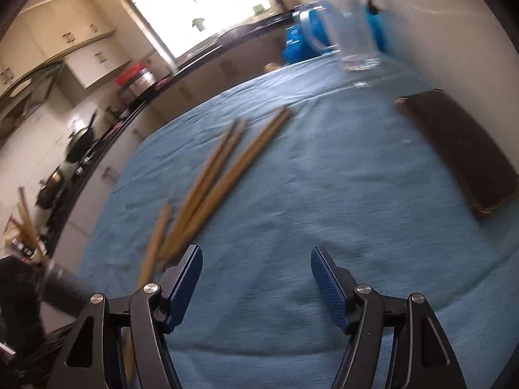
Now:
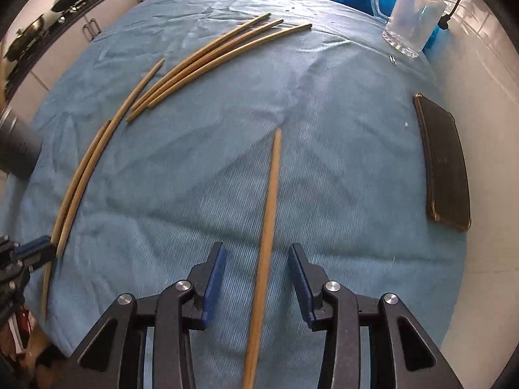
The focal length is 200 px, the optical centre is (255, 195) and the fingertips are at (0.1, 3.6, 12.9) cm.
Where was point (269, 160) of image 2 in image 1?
[285, 270]
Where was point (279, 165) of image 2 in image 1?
[297, 270]
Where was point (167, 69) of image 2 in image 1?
[175, 213]
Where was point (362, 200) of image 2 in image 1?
[399, 261]
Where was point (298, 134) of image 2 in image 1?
[304, 229]
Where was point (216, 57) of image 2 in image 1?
[212, 187]
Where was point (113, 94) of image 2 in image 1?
[140, 244]
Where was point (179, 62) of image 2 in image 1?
[182, 202]
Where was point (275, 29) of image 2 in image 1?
[249, 130]
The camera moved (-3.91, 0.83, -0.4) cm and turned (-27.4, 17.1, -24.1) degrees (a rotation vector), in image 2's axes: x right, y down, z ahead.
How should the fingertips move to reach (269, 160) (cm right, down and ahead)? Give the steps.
Match in image 1: (285, 270)
Lens distortion: small
Corrected for the turn = (285, 270) rotated by (27.4, -17.1, 24.1) degrees = (213, 166)
Parallax in x = 213 − 269 = -56 px
Pixels from centre = 213 − 255 = -42 px
Depth = (focal length × move right − pixels from centre × move ahead) ÷ parallax = (200 × (-3.91) − (-42) × (-0.4)) ÷ (-56) = (-782 − 16.8) ÷ (-56) = -798.8 ÷ (-56) = 14.3 cm
Right of the camera = (x − centre x) × depth ÷ focal length = (269 − 255) × 14.3 ÷ 200 = 1.0 cm
Down from the camera = (y − centre y) × depth ÷ focal length = (160 − 195) × 14.3 ÷ 200 = -2.5 cm
From the fingertips = (right, down, depth) − fingertips = (1.0, -2.5, 14.3) − (0.1, 3.6, 12.9) = (0.9, -6.1, 1.4) cm
If I closed now, would that point be between the fingertips? no
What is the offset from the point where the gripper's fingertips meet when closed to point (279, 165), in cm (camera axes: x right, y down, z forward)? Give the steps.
Match in image 1: (297, 270)
Lens distortion: small
Corrected for the turn = (297, 270) rotated by (27.4, -17.1, 24.1) degrees = (224, 170)
Parallax in x = 224 − 279 = -55 px
Pixels from centre = 224 − 255 = -31 px
Depth = (focal length × move right − pixels from centre × move ahead) ÷ parallax = (200 × (-3.91) − (-31) × (-0.4)) ÷ (-55) = (-782 − 12.4) ÷ (-55) = -794.4 ÷ (-55) = 14.4 cm
Right of the camera = (x − centre x) × depth ÷ focal length = (279 − 255) × 14.4 ÷ 200 = 1.7 cm
Down from the camera = (y − centre y) × depth ÷ focal length = (165 − 195) × 14.4 ÷ 200 = -2.2 cm
From the fingertips = (right, down, depth) − fingertips = (1.7, -2.2, 14.4) − (0.1, 3.6, 12.9) = (1.6, -5.8, 1.5) cm
If I closed now, would that point be between the fingertips? no
